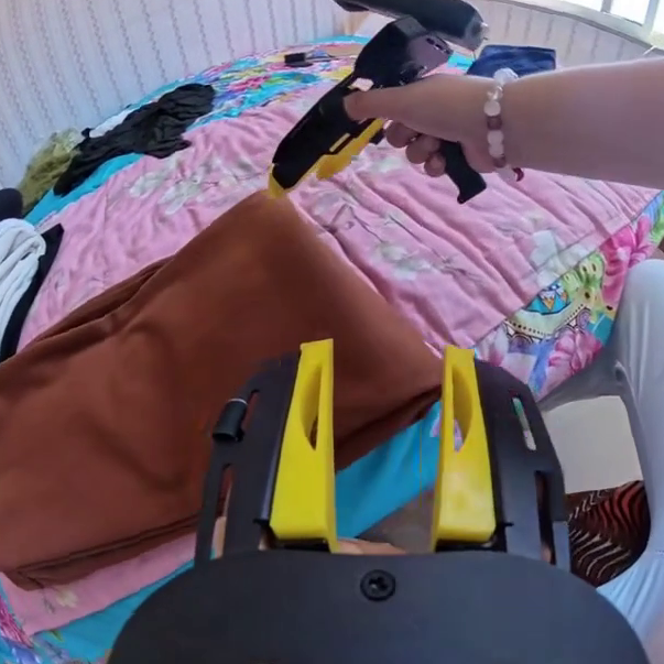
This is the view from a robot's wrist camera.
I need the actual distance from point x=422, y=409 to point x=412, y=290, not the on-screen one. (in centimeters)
13.3
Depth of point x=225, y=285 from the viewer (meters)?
0.296
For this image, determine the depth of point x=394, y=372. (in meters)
0.227
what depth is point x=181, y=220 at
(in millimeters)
453
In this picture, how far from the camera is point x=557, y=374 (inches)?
12.8
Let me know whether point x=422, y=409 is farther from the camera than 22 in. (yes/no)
No
